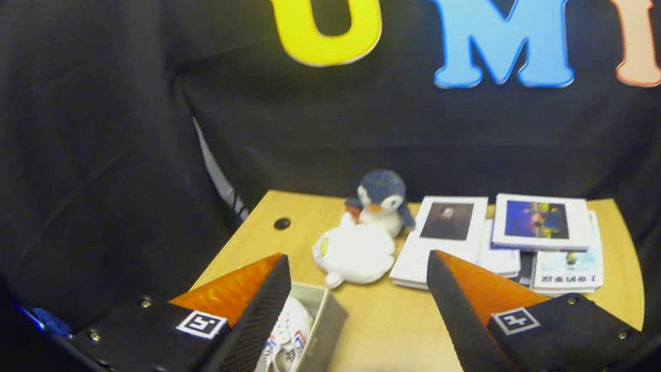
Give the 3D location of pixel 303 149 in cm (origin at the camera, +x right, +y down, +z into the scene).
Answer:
(-9.0, -13.6, 88.9)

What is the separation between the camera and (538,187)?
24.76 inches

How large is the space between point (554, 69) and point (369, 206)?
585 mm

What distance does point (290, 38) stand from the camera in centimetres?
67.2

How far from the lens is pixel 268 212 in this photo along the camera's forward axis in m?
0.92

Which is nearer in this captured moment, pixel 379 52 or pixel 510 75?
pixel 510 75

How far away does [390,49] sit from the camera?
1.924 ft

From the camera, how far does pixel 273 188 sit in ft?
3.43

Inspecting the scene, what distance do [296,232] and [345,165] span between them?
0.28 metres

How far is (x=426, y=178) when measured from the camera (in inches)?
30.44

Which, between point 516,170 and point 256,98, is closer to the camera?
point 516,170

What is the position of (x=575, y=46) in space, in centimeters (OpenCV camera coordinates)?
(56.9, -35.1, 36.1)

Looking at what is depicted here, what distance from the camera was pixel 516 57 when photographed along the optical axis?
46.1 centimetres

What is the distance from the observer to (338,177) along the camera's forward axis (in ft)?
2.95

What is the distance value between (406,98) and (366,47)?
184 millimetres

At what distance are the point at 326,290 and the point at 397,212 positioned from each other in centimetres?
28.2
